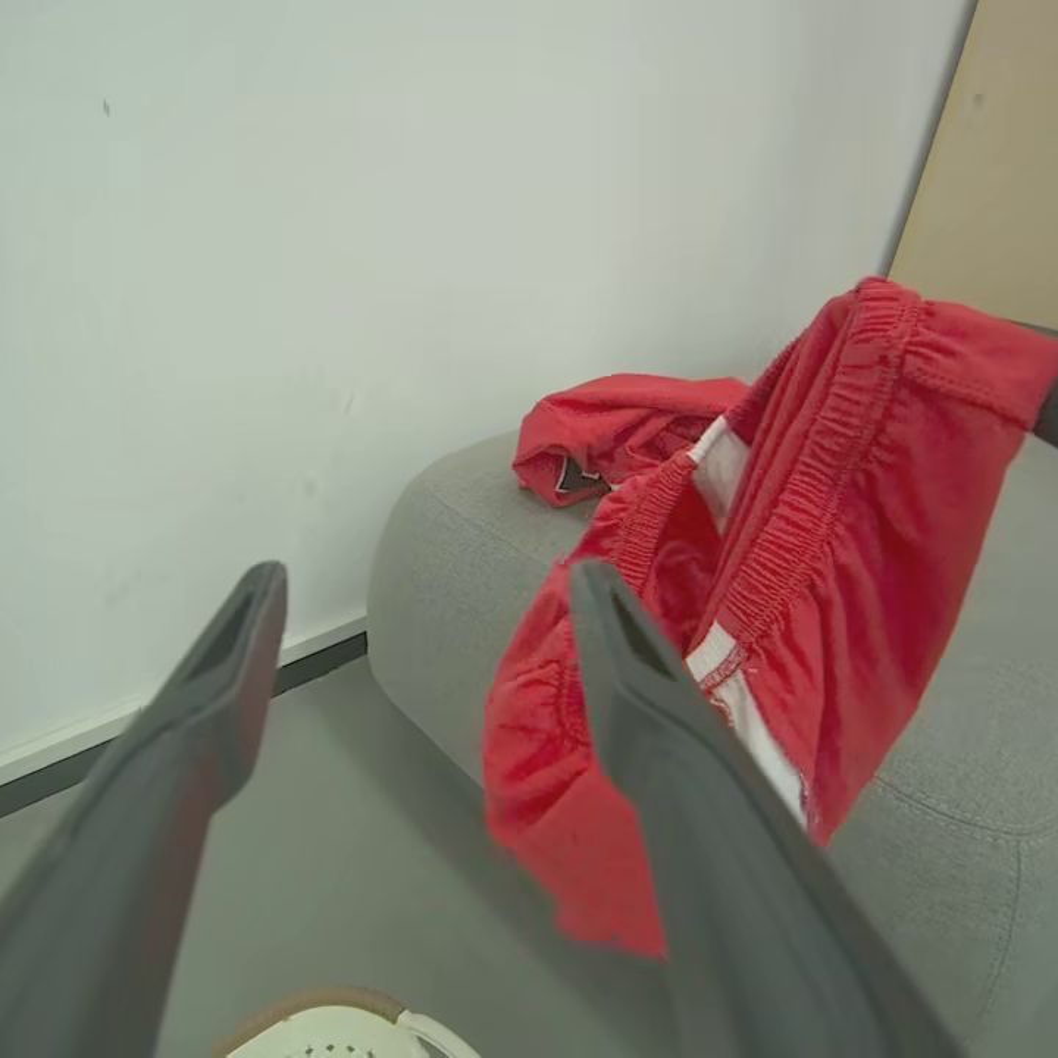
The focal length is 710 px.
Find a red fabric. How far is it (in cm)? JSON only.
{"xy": [616, 423], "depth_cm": 49.0}
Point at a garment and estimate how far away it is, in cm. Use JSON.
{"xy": [792, 538], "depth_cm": 24.4}
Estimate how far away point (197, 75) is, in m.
0.496
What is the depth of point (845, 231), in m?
1.226
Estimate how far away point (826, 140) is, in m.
1.062
